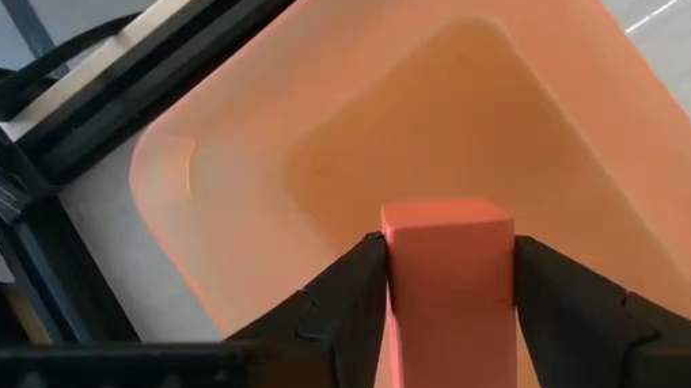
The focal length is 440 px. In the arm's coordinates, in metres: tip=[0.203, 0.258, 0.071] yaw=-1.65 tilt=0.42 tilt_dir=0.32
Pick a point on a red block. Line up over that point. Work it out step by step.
Red block: at (447, 272)
Spot straight below the gripper: (451, 252)
Gap right in the picture ≈ 0.000 m
Gap up in the picture ≈ -0.002 m
Picture right, in the arm's axes = (cos(yaw), sin(yaw)) = (cos(-1.65), sin(-1.65)) = (-0.079, -0.997)
Picture up, in the arm's axes = (-sin(yaw), cos(yaw)) = (0.997, -0.079)
Move = gap right * picture right + gap up * picture up = 0.000 * (-0.079, -0.997) + (-0.002) * (0.997, -0.079) = (-0.002, 0.000) m
New position = tip + move = (0.203, 0.258) + (-0.002, 0.000) = (0.201, 0.258) m
Length of the move = sqrt((-0.002)^2 + 0.000^2) = 0.002 m
Lined up before the move (within 0.02 m)? 0.002 < 0.02, so yes
